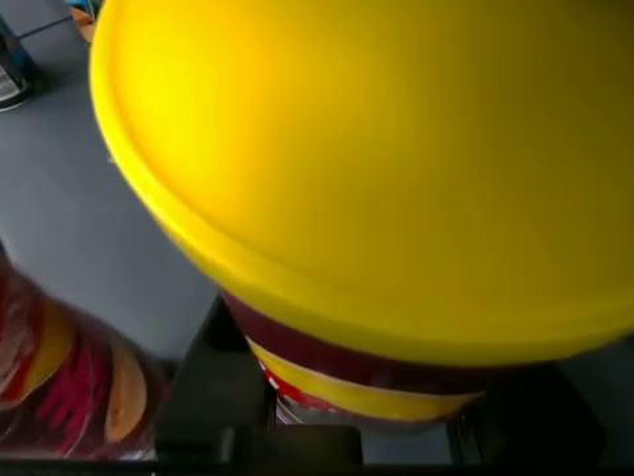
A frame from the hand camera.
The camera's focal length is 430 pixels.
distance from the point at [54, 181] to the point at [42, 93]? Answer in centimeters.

10.9 centimeters.

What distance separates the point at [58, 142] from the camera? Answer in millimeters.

358 millimeters.

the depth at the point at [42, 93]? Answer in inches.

15.3 inches.

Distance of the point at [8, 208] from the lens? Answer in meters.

0.322 meters.

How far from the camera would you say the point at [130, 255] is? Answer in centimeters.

30.4 centimeters.

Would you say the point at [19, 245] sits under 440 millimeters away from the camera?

Yes.

